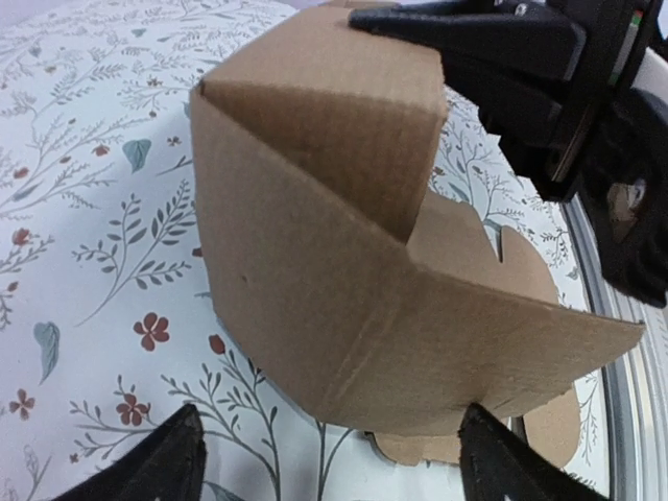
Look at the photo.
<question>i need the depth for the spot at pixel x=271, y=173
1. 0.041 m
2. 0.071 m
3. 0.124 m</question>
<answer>2.</answer>
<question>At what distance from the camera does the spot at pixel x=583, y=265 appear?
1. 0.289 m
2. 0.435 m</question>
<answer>1.</answer>
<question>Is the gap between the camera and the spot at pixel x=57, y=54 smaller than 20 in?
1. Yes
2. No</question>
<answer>1.</answer>
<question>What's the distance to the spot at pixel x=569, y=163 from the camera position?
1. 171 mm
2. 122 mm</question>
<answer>2.</answer>
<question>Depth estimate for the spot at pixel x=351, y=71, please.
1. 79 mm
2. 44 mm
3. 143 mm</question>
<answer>1.</answer>
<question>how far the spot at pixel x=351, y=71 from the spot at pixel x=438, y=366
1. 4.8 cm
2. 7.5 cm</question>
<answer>2.</answer>
